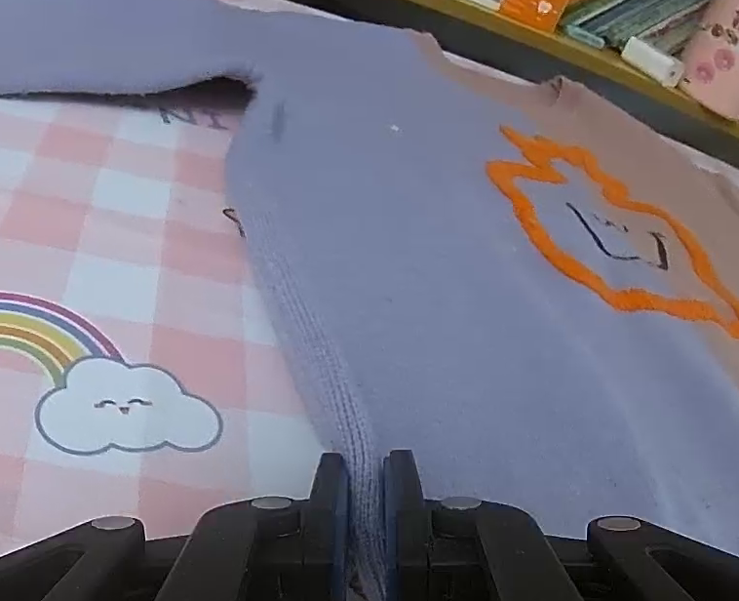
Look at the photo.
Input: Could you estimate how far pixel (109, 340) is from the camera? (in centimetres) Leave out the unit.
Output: 18.7
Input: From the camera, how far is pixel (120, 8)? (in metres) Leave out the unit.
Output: 0.348
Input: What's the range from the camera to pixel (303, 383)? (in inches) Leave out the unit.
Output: 7.8
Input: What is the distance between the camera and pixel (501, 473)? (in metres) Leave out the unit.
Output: 0.178
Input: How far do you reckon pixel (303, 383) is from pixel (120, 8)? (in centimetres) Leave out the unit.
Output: 25.8
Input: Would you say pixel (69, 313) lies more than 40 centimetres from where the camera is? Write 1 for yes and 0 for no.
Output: 0
